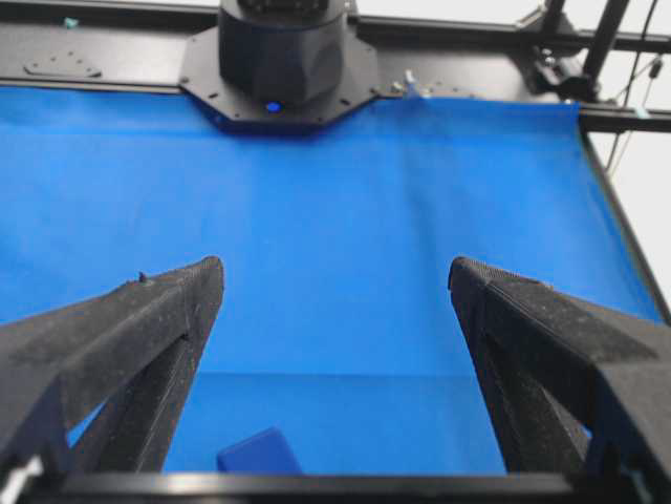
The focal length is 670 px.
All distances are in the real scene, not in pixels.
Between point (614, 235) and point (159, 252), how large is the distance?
0.38 metres

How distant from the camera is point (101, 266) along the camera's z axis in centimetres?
50.3

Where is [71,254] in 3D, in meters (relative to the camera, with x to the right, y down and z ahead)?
(-0.193, 0.005, 0.508)

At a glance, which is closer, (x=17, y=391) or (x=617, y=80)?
(x=17, y=391)

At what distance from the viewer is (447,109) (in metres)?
0.65

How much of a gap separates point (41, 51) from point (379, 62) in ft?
1.17

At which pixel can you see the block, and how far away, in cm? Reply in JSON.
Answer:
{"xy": [259, 455], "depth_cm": 38.1}

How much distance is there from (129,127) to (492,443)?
1.368 ft

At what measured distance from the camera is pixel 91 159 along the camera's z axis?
1.914 feet

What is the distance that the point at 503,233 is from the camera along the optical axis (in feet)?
1.83

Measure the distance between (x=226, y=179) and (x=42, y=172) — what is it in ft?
0.51

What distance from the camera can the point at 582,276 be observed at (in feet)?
1.74

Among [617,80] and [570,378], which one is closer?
[570,378]

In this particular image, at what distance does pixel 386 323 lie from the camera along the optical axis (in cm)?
48.6

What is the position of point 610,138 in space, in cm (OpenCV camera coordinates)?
(28.4, -10.9, 66.0)

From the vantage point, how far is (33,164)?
0.57m

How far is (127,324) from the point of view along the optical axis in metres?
0.11

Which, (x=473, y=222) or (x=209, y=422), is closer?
(x=209, y=422)
